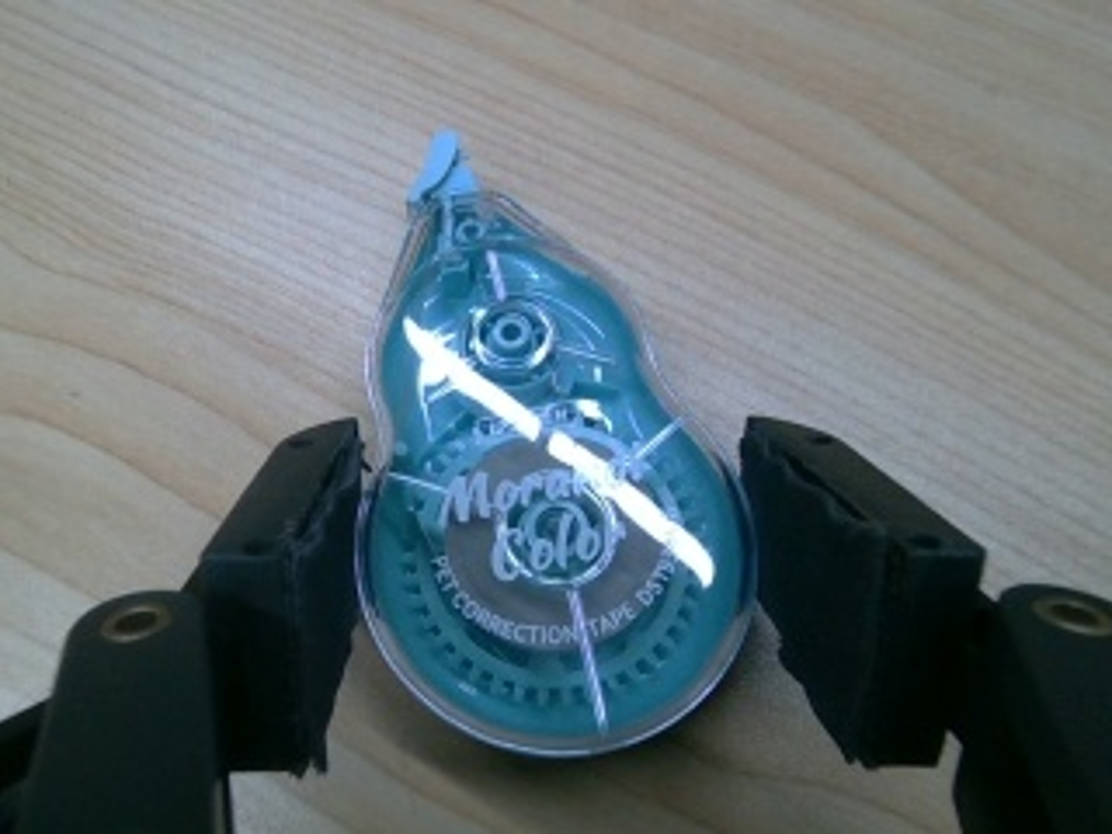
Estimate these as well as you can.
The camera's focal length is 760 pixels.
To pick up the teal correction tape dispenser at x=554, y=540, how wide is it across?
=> 3.9 cm
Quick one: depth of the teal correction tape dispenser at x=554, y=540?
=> 8.0 cm
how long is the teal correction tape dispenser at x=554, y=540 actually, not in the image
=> 5.9 cm
